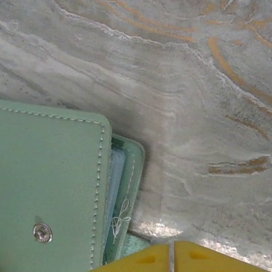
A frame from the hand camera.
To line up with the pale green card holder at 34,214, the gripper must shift left.
